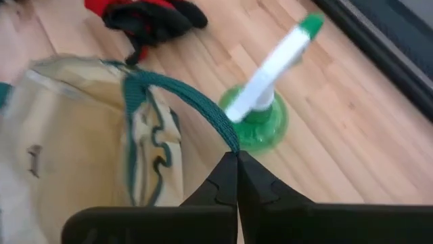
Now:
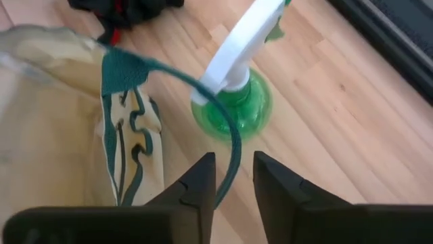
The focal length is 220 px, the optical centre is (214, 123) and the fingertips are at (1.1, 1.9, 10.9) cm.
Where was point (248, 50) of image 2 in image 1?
[276, 78]
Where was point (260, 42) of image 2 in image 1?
[287, 71]
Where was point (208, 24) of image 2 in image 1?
[227, 45]
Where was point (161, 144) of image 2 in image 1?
[181, 154]
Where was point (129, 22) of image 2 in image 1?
[156, 40]
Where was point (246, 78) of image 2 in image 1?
[271, 100]
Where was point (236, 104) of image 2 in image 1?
[259, 121]
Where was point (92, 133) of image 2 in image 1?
[119, 141]
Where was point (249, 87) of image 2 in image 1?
[271, 106]
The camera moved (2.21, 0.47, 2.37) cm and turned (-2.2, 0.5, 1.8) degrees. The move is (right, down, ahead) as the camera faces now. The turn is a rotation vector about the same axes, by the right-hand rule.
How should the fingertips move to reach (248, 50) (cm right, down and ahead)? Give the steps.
Same point in image 1: (276, 78)
Lens distortion: small
Corrected for the turn = (276, 78) rotated by (2.2, -0.5, -1.8) degrees = (273, 67)
Parallax in x = 273 - 248 = 25 px
Pixels from centre = 273 - 214 = 59 px
Depth = (focal length × move right - pixels from centre × move ahead) / parallax = (220 × 2.21 - 59 × 2.37) / 25 = (486.2 - 139.83) / 25 = 346.37 / 25 = 13.9 cm
Right of the camera = (x - centre x) × depth / focal length = (248 - 214) × 13.9 / 220 = 2.1 cm
Down from the camera = (y - centre y) × depth / focal length = (50 - 123) × 13.9 / 220 = -4.6 cm
Offset = (right, down, depth) - fingertips = (2.1, -4.6, 13.9) - (1.1, 1.9, 10.9) = (1.0, -6.5, 3.0) cm
Between the fingers? no
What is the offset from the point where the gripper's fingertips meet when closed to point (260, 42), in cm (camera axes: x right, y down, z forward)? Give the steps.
Same point in image 1: (287, 71)
Lens distortion: small
Corrected for the turn = (287, 71) rotated by (2.2, -0.5, -1.8) degrees = (284, 60)
Parallax in x = 284 - 260 = 24 px
Pixels from centre = 284 - 214 = 70 px
Depth = (focal length × move right - pixels from centre × move ahead) / parallax = (220 × 2.21 - 70 × 2.37) / 24 = (486.2 - 165.9) / 24 = 320.3 / 24 = 13.3 cm
Right of the camera = (x - centre x) × depth / focal length = (260 - 214) × 13.3 / 220 = 2.8 cm
Down from the camera = (y - centre y) × depth / focal length = (42 - 123) × 13.3 / 220 = -4.9 cm
Offset = (right, down, depth) - fingertips = (2.8, -4.9, 13.3) - (1.1, 1.9, 10.9) = (1.7, -6.8, 2.4) cm
Between the fingers? no
